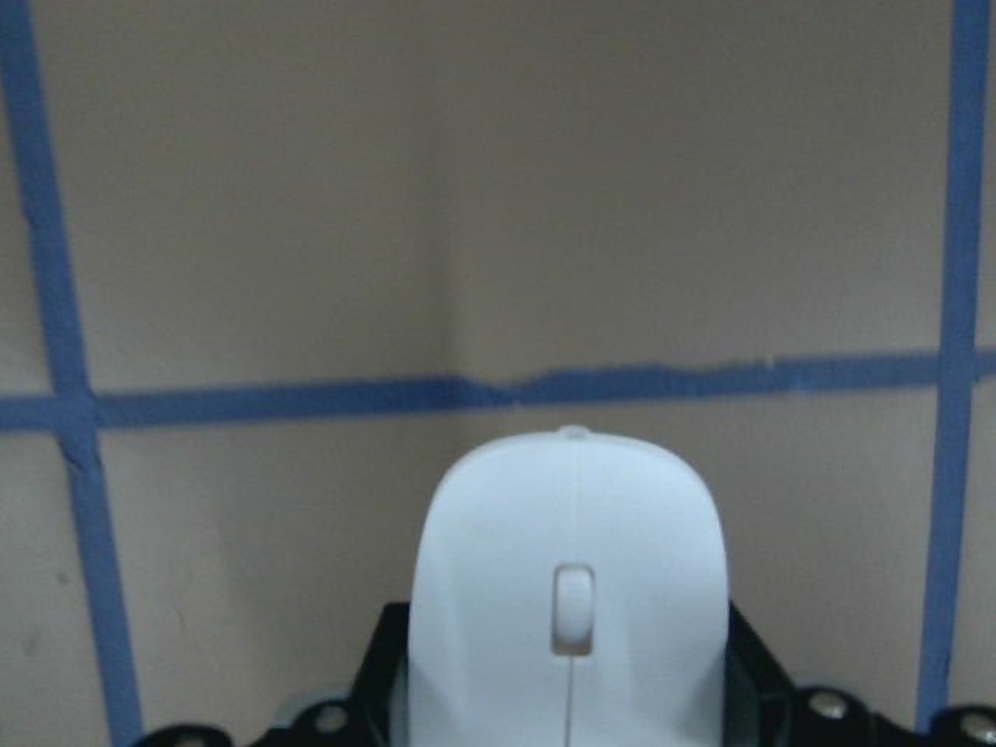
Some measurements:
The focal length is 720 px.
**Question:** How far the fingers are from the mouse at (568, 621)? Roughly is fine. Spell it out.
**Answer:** Three centimetres.

